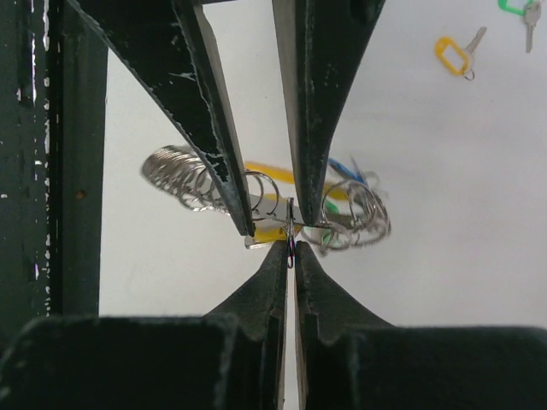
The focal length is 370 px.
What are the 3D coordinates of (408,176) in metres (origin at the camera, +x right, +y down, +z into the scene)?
(0.158, -0.033, 0.418)

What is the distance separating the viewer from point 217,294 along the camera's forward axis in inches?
15.54

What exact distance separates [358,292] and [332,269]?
5.3 cm

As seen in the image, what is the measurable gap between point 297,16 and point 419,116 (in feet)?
1.188

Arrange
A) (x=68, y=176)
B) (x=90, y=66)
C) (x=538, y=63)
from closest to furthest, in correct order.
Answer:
(x=90, y=66) → (x=68, y=176) → (x=538, y=63)

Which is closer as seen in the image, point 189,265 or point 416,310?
point 189,265

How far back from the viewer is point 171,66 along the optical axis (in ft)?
0.266

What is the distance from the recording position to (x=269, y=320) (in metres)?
0.073

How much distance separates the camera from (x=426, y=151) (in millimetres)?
414

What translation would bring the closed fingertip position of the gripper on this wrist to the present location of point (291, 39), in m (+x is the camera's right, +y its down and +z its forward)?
(-0.003, -0.056, -0.064)

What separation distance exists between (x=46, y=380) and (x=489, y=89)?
1.614 feet

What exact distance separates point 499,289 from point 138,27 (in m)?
0.596

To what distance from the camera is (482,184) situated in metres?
0.452

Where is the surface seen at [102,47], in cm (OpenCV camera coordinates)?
(-13.8, -12.8, 30.5)

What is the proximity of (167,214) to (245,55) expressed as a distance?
164mm

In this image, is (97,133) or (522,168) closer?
(97,133)

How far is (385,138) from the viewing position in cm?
39.5

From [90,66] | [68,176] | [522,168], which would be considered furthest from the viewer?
[522,168]

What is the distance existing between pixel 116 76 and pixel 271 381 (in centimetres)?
31.4

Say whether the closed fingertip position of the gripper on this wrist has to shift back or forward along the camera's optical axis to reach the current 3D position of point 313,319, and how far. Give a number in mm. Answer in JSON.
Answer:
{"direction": "back", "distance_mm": 77}

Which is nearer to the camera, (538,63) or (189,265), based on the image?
(189,265)

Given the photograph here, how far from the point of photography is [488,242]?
486 millimetres

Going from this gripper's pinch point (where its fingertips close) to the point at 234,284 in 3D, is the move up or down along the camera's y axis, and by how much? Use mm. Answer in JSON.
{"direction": "down", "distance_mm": 67}

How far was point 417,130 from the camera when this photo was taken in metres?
0.402

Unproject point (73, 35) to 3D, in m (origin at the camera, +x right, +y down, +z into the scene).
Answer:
(-0.158, -0.134, 0.298)

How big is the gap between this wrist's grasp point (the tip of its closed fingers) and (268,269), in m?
0.042

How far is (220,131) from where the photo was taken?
9.7 cm
